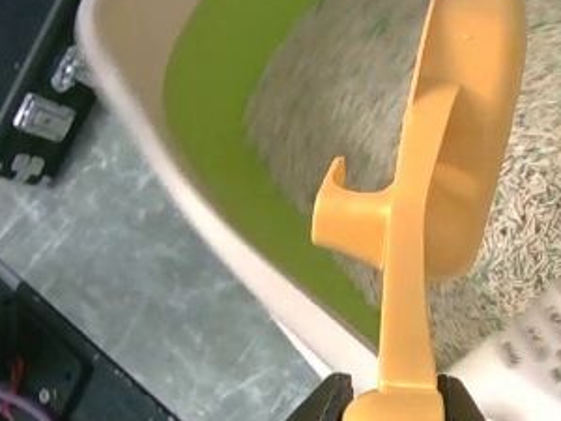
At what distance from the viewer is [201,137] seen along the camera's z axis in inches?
18.28

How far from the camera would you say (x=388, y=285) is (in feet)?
0.491

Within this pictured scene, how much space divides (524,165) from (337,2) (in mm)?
174

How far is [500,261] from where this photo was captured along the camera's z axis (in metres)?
0.377

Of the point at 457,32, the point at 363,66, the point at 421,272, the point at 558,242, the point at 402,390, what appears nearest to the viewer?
the point at 402,390

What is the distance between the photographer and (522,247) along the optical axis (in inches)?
14.58

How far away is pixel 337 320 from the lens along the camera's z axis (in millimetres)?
333

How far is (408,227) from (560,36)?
272 millimetres

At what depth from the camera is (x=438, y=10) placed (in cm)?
20.6

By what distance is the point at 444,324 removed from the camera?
15.36 inches

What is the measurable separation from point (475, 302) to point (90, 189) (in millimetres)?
349

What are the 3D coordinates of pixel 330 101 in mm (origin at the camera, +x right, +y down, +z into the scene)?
(32, -67, 470)

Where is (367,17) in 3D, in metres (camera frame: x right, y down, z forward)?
(0.055, -0.118, 0.468)

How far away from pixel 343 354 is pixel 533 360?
0.083 meters

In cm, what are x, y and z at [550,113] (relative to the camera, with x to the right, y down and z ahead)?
(14.3, -5.3, 38.0)

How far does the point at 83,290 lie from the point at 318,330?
318 mm

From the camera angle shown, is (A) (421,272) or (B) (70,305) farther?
(B) (70,305)

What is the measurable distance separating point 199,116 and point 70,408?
0.836 ft

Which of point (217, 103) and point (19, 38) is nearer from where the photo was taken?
point (217, 103)

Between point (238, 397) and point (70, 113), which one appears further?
point (70, 113)

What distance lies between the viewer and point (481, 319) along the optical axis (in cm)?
37.8

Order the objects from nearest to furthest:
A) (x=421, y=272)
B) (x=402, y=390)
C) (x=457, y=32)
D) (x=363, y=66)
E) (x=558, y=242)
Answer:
1. (x=402, y=390)
2. (x=421, y=272)
3. (x=457, y=32)
4. (x=558, y=242)
5. (x=363, y=66)

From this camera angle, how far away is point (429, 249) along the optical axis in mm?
182
